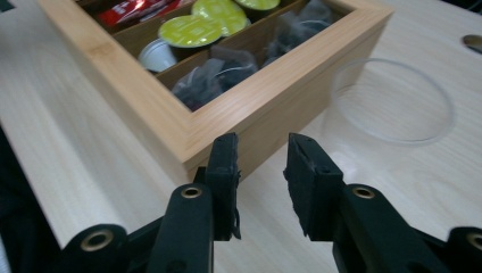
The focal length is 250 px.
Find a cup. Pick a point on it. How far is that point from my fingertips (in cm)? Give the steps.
Where the fingertips would meet: pixel (260, 150), depth ≈ 11.2 cm
Cup: pixel (376, 104), depth ≈ 21.0 cm
Forward = object depth − fingertip depth = 21.0 − 11.2 = 9.8 cm
Right of the fingertips ≈ 10.8 cm
Down from the fingertips ≈ -3.4 cm
Total distance = √(forward² + right² + down²) = √(9.8² + 10.8² + (-3.4)²) = 15.0 cm
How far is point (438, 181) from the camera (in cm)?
21.9
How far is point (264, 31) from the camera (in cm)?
23.4
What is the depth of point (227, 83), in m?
0.208
